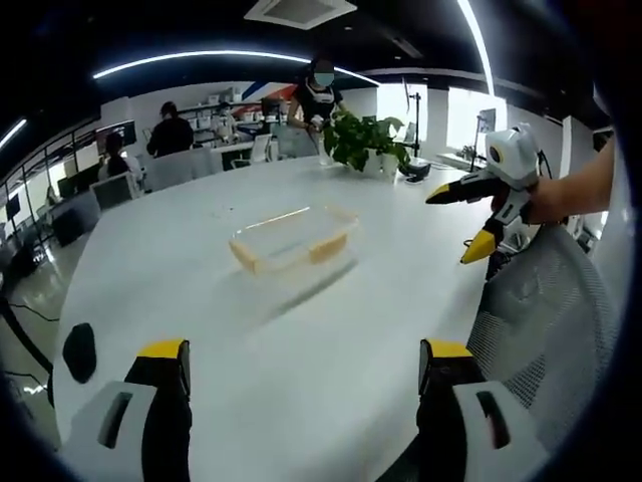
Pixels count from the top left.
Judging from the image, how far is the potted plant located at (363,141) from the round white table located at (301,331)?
29 inches
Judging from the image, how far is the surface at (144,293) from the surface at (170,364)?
11 inches
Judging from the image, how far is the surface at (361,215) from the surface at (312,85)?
58 inches
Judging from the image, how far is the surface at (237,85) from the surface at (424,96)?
191 inches
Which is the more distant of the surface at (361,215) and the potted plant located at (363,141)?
the potted plant located at (363,141)
